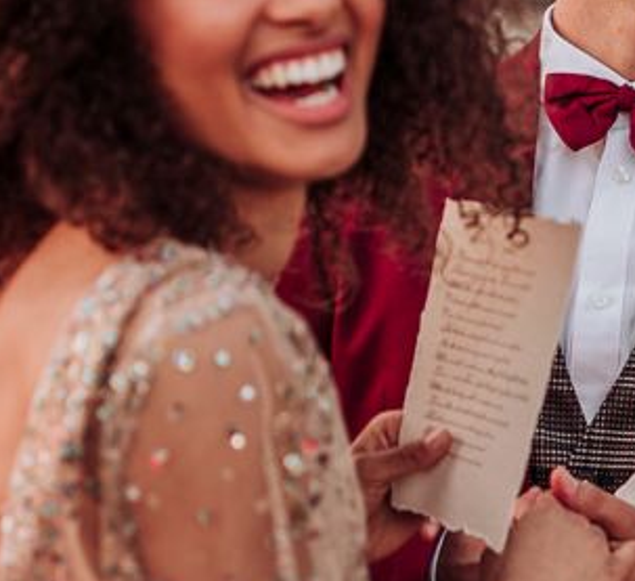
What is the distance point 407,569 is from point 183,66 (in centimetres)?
91

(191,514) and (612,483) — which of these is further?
(612,483)

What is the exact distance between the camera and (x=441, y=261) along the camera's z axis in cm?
210

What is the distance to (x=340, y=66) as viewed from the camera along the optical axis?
165cm

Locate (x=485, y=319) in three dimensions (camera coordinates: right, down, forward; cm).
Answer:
(18, 3, 201)

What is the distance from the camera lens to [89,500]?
4.95 ft

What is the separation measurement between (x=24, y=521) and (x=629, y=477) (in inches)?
43.3

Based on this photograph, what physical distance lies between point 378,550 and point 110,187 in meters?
0.64

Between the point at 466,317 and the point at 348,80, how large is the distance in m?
0.45

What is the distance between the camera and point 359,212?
7.00 feet

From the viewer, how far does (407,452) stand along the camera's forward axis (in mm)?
2025

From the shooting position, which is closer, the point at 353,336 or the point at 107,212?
the point at 107,212

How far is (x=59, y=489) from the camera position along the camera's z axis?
1494 millimetres

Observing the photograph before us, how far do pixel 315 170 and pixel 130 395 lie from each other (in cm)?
29

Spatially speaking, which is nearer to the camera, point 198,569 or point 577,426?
point 198,569

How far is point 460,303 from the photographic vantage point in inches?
80.8

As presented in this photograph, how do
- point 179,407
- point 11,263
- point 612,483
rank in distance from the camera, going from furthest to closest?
point 612,483, point 11,263, point 179,407

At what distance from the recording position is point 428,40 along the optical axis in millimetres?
1840

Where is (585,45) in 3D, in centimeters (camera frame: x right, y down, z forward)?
(37, -34, 262)

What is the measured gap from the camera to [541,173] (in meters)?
2.62

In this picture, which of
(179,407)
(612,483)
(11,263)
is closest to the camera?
(179,407)

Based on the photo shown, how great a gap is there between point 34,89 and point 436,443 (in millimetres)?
621

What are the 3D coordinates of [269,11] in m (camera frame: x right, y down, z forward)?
(-0.04, -0.23, 1.59)
